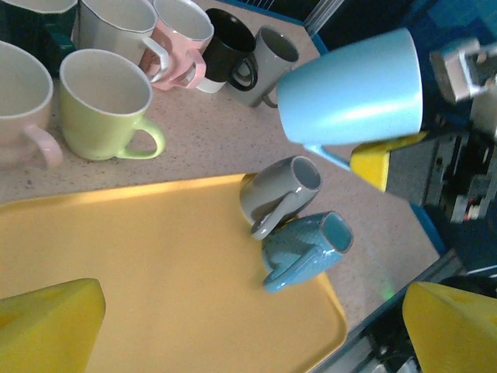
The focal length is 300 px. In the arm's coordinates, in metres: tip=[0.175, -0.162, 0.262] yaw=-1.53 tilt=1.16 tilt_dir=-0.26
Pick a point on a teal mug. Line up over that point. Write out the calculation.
Teal mug: pixel (307, 249)
Spot straight below the gripper: (97, 354)
Offset right in the picture ≈ 0.186 m
Offset up in the picture ≈ 0.115 m
Picture right, in the arm's axes = (cos(yaw), sin(yaw)) = (cos(-1.53), sin(-1.53)) = (0.041, -0.999)
Picture up, in the arm's axes = (-sin(yaw), cos(yaw)) = (0.999, 0.041)
Move = offset right × picture right + offset up × picture up = 0.186 × (0.041, -0.999) + 0.115 × (0.999, 0.041) = (0.123, -0.181) m
Target = tip + move = (0.175, -0.162) + (0.123, -0.181) = (0.298, -0.343) m
Distance to move = √(0.123² + (-0.181)²) = 0.219 m
Lined up already (within 0.02 m)? 0.219 ≥ 0.02, so no
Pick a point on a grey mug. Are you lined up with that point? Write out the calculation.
Grey mug: pixel (279, 190)
Spot straight below the gripper: (97, 354)
Offset right in the picture ≈ 0.151 m
Offset up in the picture ≈ 0.184 m
Picture right, in the arm's axes = (cos(yaw), sin(yaw)) = (cos(-1.53), sin(-1.53)) = (0.041, -0.999)
Picture up, in the arm's axes = (-sin(yaw), cos(yaw)) = (0.999, 0.041)
Move = offset right × picture right + offset up × picture up = 0.151 × (0.041, -0.999) + 0.184 × (0.999, 0.041) = (0.190, -0.143) m
Target = tip + move = (0.175, -0.162) + (0.190, -0.143) = (0.365, -0.305) m
Distance to move = √(0.190² + (-0.143)²) = 0.238 m
Lined up (within 0.02 m)? 0.238 ≥ 0.02, so no
